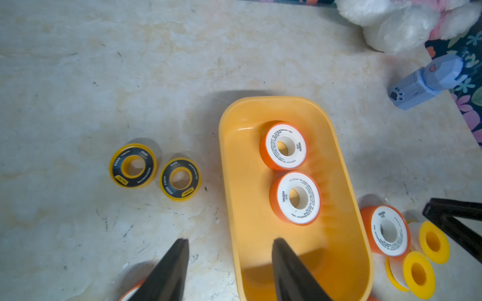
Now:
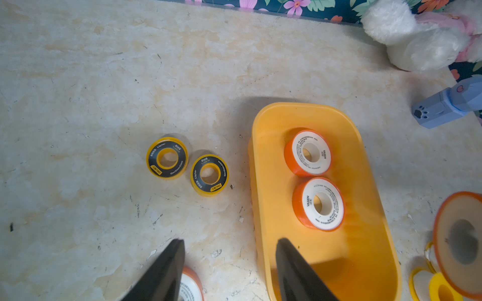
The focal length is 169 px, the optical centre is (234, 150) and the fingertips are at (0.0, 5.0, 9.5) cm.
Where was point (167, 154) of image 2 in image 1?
[134, 162]
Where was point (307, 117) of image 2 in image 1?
[280, 109]
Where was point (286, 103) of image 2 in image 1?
[254, 98]
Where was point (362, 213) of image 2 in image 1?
[338, 203]
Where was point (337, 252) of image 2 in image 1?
[315, 244]
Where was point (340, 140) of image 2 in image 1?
[315, 131]
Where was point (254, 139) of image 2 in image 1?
[221, 138]
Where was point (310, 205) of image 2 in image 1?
[285, 200]
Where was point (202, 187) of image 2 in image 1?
[173, 193]
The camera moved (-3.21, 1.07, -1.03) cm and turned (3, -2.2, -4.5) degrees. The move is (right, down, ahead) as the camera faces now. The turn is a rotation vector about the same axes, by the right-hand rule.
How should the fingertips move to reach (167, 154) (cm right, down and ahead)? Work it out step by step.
Same point in image 1: (134, 162)
Lens distortion: small
Without the rotation = (134, 162) rotated by (-3, 2.2, 4.5) degrees = (141, 163)
Shift in x = 141 − 167 = -26 px
Pixels from centre = 141 − 234 = -93 px
Depth = (focal length × move right − pixels from centre × move ahead) / shift = (169 × (-3.21) − (-93) × (-1.03)) / (-26) = (-542.49 − 95.79) / (-26) = -638.28 / (-26) = 24.5 cm
Right of the camera = (x − centre x) × depth / focal length = (167 − 234) × 24.5 / 169 = -9.7 cm
Down from the camera = (y − centre y) × depth / focal length = (154 − 150) × 24.5 / 169 = 0.6 cm
Offset = (right, down, depth) − fingertips = (-9.7, 0.6, 24.5) − (0.0, 5.0, 9.5) = (-9.7, -4.4, 15.0) cm
Between the fingers? no
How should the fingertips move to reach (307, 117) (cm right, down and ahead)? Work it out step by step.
Same point in image 1: (280, 109)
Lens distortion: small
Without the rotation = (280, 109) rotated by (-3, 2.2, 4.5) degrees = (289, 122)
Shift in x = 289 − 307 = -18 px
Pixels from centre = 289 − 234 = 55 px
Depth = (focal length × move right − pixels from centre × move ahead) / shift = (169 × (-3.21) − 55 × (-1.03)) / (-18) = (-542.49 − (-56.65)) / (-18) = -485.84 / (-18) = 27.0 cm
Right of the camera ≈ 11.7 cm
Down from the camera ≈ -5.0 cm
Offset = (right, down, depth) − fingertips = (11.7, -5.0, 27.0) − (0.0, 5.0, 9.5) = (11.7, -10.0, 17.5) cm
Between the fingers? no
